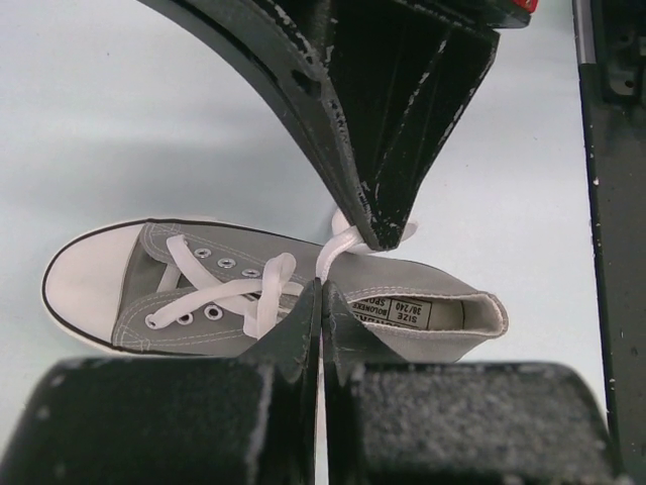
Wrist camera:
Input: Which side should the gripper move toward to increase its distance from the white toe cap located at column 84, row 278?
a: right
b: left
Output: a
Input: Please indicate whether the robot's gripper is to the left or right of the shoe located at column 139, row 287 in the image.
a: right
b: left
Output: a
